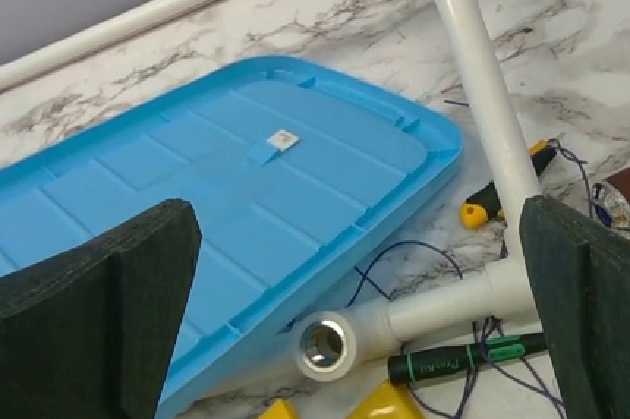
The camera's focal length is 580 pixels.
[request] Horizontal alignment with the green pen at (431, 364) requires moving which way, left or right?
[reply] right
[request] How far does the hand have to reach forward to get level with the blue lid at (298, 161)? Use millimeters.
[reply] 164
[request] The blue lid at (298, 161) sideways from the fingers: how far? Use millimeters. Positive means left.
[reply] 51
